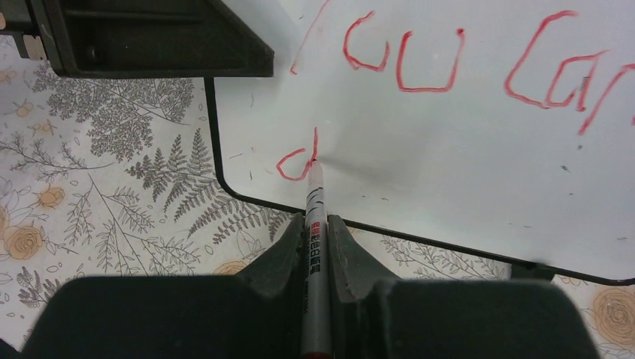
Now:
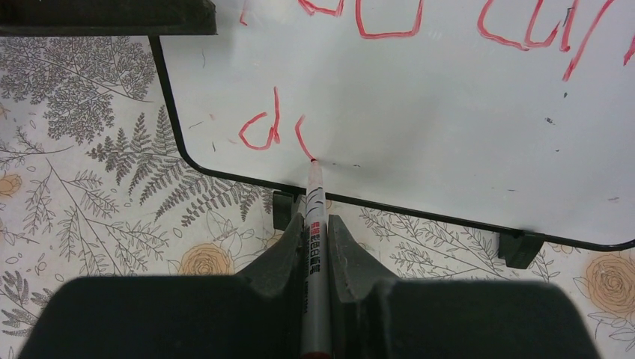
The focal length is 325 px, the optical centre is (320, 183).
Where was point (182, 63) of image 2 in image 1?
[231, 102]
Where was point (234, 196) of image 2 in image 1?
[263, 217]
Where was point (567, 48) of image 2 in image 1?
[583, 108]
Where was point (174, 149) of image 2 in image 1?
[208, 171]
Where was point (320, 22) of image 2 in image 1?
[363, 76]
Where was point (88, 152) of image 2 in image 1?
[127, 170]
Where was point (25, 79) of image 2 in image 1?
[71, 99]
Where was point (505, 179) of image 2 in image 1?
[521, 217]
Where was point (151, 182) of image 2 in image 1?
[185, 201]
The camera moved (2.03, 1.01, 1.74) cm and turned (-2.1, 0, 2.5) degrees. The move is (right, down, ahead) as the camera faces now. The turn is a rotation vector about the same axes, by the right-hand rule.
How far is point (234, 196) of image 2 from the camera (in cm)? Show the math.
Same point in image 1: (263, 217)
Lens distortion: small
Without the rotation = (263, 217) rotated by (2.1, 0, -2.5) degrees = (264, 207)
Disparity in x = 264 - 234 = 30 px
Pixels from centre = 264 - 320 = -56 px
Depth = (focal length * move right - pixels from centre * move ahead) / disparity = (325 * 2.03 - (-56) * 1.74) / 30 = (659.75 - (-97.44)) / 30 = 757.19 / 30 = 25.2 cm
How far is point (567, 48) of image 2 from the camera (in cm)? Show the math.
Same point in image 1: (583, 108)
Lens distortion: small
Without the rotation = (583, 108) rotated by (2.1, 0, -2.5) degrees = (582, 84)
Disparity in y = 84 - 48 = 36 px
Pixels from centre = 84 - 183 = -99 px
Depth = (focal length * move down - pixels from centre * move ahead) / disparity = (325 * 1.01 - (-99) * 1.74) / 36 = (328.25 - (-172.26)) / 36 = 500.51 / 36 = 13.9 cm
